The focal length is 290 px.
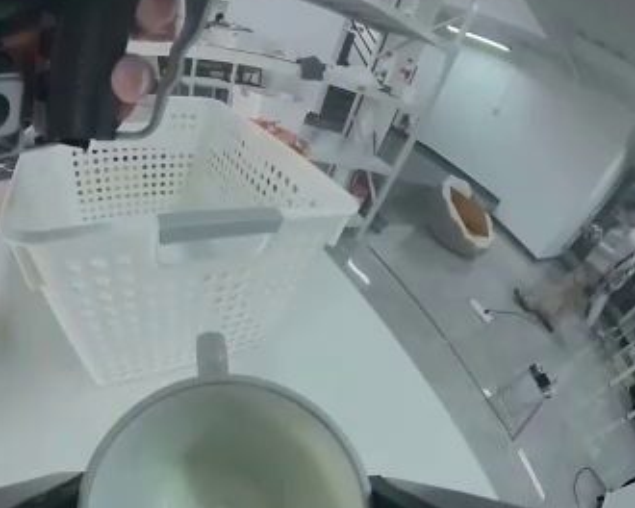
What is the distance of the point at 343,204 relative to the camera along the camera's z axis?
26.8 cm

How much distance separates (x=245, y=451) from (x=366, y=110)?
257.9 centimetres

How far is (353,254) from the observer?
2.349m

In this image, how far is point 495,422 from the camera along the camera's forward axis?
163.9 cm

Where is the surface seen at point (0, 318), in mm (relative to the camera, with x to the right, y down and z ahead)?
(-394, 55, 224)

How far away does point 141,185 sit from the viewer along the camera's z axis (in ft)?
1.481

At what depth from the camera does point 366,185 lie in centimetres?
258.4

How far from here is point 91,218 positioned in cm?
41.4

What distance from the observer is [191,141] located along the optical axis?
0.468m

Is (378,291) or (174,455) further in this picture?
(378,291)

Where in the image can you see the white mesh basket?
[168,235]

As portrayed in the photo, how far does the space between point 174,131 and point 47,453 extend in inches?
19.16

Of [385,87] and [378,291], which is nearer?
[385,87]

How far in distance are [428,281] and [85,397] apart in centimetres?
257.7

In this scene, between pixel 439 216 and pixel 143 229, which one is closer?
pixel 143 229

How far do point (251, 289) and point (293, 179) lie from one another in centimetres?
13.4

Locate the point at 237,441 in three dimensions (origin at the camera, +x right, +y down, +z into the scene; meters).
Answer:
(-0.021, 0.054, 0.070)

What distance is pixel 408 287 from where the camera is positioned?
231.6 centimetres
